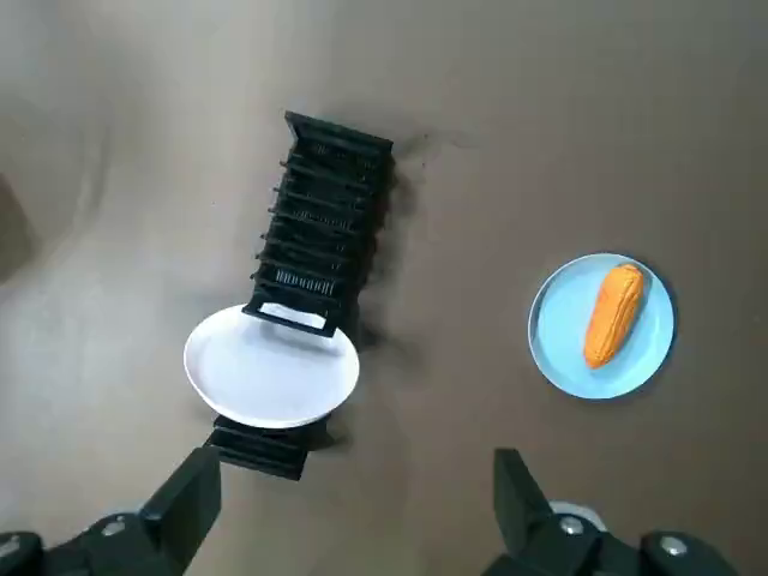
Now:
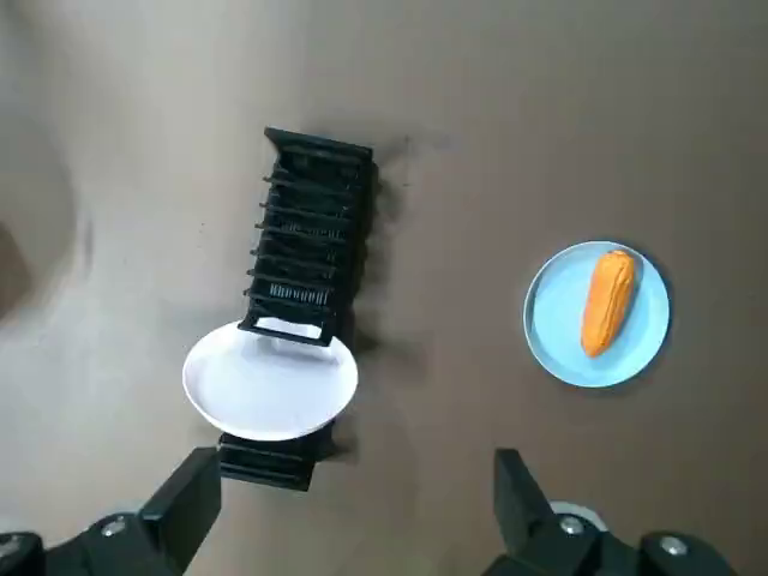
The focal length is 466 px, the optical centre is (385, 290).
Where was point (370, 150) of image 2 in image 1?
[389, 142]
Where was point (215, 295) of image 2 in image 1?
[220, 277]
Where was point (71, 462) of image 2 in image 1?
[62, 433]
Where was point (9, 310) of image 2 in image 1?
[10, 275]
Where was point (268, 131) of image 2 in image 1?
[288, 115]
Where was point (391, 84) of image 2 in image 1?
[415, 78]
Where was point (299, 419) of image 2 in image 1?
[297, 409]
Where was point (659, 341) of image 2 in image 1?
[661, 357]
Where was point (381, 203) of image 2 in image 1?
[395, 197]
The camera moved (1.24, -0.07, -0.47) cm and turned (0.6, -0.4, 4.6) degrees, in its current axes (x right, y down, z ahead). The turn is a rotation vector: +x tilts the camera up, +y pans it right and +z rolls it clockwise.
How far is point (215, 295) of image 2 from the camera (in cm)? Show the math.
In image 1: (220, 277)
Lens distortion: small
Without the rotation = (220, 277) rotated by (-0.6, 0.4, -4.6) degrees = (223, 295)
Disparity in x = 223 − 215 = 8 px, too small to triangulate
Depth by eye ≈ 59.0 cm
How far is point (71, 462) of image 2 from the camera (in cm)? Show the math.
In image 1: (62, 433)
Lens distortion: small
Without the rotation = (62, 433) rotated by (-0.6, 0.4, -4.6) degrees = (78, 463)
Disparity in x = 78 − 71 = 7 px, too small to triangulate
Depth by eye ≈ 60.6 cm
